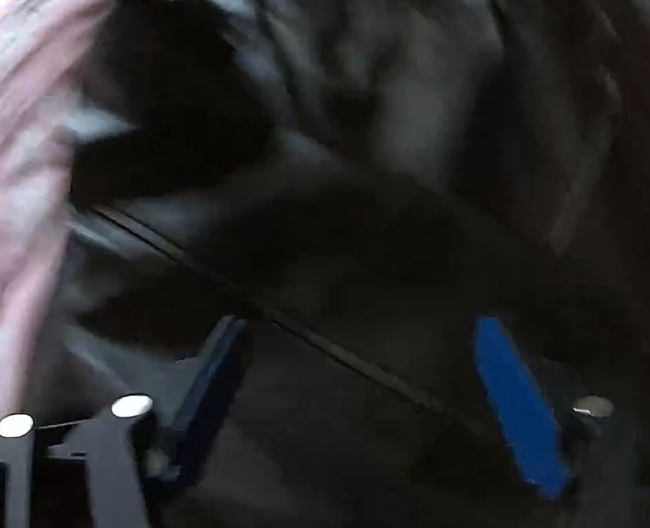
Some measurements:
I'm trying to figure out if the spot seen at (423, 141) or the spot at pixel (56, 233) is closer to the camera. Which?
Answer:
the spot seen at (423, 141)
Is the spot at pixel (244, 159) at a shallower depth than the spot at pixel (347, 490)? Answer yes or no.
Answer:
no
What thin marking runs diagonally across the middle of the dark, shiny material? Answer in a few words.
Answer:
A seam-like line
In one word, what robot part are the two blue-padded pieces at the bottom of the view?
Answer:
Gripper
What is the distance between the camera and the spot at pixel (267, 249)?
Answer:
about 7 inches
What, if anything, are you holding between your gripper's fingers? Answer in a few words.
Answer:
Nothing, the gripper is open
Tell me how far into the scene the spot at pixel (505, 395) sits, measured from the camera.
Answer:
about 4 inches
